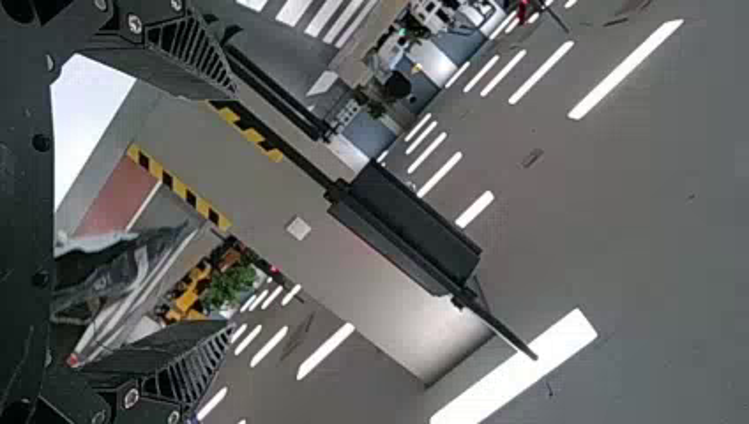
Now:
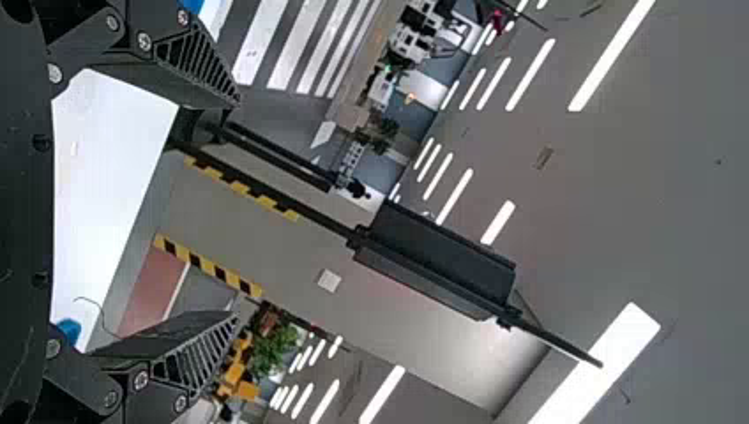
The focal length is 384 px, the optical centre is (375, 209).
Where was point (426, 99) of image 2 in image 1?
[433, 73]
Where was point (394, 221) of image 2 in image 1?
[376, 183]
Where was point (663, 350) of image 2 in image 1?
[594, 356]
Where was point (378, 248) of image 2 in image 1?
[355, 205]
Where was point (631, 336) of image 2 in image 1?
[569, 338]
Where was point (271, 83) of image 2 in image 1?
[280, 15]
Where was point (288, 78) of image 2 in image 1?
[300, 15]
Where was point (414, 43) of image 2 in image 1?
[434, 12]
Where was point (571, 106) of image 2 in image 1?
[571, 113]
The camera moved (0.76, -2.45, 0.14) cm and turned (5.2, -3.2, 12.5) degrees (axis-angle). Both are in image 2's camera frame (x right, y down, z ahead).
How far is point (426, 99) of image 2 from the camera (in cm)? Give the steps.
Match in image 1: (433, 73)
Lens distortion: small
With the camera's turn undone = (433, 73) rotated by (-5.2, 3.2, -12.5) degrees = (426, 99)
Disparity in x = 426 - 426 = 0 px, too small to triangulate
Depth by eye ~ 1099.2 cm
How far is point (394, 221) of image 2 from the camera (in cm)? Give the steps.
Match in image 1: (376, 183)
Lens distortion: small
With the camera's turn undone = (376, 183) rotated by (-5.2, 3.2, -12.5) degrees = (395, 216)
Disparity in y = 216 - 221 = -5 px, too small to triangulate
Depth by eye ~ 170.7 cm
